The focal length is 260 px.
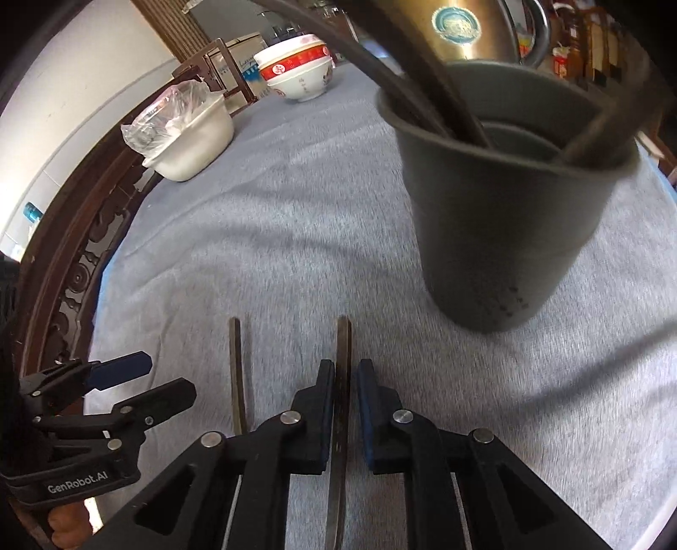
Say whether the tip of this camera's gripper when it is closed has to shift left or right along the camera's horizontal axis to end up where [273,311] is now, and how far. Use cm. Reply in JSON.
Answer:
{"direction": "left", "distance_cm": 4.6}

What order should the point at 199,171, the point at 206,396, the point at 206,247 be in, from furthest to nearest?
the point at 199,171, the point at 206,247, the point at 206,396

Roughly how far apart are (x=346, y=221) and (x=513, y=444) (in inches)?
6.58

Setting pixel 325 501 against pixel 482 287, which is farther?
pixel 325 501

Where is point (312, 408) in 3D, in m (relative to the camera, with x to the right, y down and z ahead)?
(-0.010, 0.038, 0.084)

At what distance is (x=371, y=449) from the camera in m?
0.07

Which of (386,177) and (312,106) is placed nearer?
(386,177)

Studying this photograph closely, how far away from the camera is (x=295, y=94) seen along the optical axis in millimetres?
314

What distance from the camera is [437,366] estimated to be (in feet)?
0.38

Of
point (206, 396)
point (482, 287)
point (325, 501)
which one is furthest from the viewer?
point (206, 396)

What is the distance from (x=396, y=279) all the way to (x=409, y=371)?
5.2 cm

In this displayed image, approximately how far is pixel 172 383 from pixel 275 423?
0.09 metres

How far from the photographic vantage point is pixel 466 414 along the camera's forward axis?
3.99 inches

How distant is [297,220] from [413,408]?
155 millimetres

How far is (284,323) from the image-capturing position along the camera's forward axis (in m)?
0.16

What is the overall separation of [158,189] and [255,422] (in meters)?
0.54

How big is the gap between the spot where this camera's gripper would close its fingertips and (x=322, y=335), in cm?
2.6

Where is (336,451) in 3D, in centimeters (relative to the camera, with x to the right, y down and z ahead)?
(-0.3, 7.4, 11.1)

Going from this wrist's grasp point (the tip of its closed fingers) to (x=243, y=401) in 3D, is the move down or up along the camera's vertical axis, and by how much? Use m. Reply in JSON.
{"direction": "down", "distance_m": 0.026}

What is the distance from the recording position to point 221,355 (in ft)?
0.54

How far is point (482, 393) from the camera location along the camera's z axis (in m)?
0.10

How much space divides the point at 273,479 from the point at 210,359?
139 mm

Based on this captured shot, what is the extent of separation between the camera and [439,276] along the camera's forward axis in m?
0.10

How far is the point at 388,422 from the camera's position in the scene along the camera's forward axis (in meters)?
0.07

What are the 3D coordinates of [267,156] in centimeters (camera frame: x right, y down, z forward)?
(-9.0, -17.1, 27.0)

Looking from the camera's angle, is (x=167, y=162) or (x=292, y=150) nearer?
(x=292, y=150)

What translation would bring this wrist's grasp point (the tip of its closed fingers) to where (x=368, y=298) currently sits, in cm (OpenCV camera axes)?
(1.4, -3.7, 1.6)
